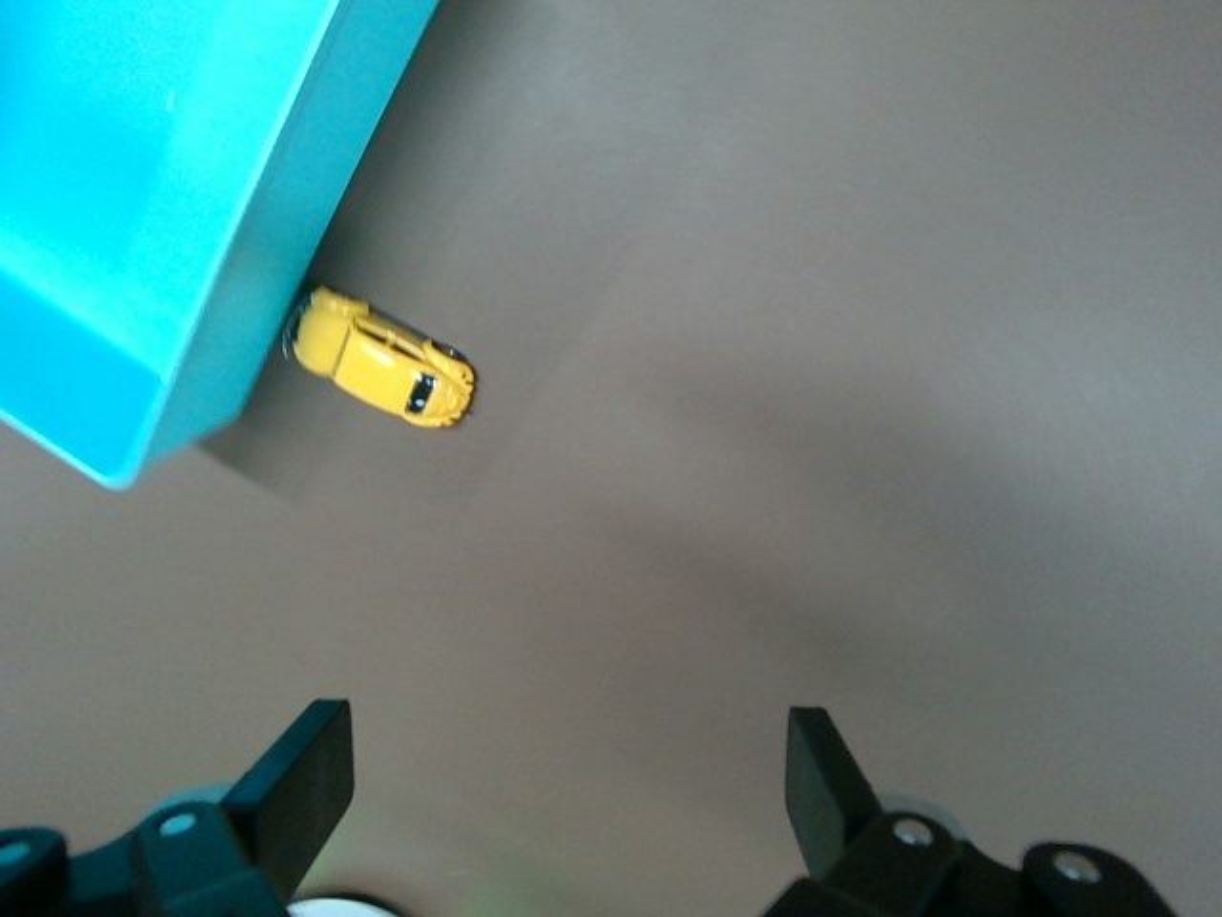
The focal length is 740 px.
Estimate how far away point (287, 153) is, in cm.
33.6
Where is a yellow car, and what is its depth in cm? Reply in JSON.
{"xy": [413, 377], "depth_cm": 41.2}
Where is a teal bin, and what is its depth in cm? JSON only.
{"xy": [184, 142], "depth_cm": 42.1}
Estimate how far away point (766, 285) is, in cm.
40.1
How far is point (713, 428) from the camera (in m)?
0.43
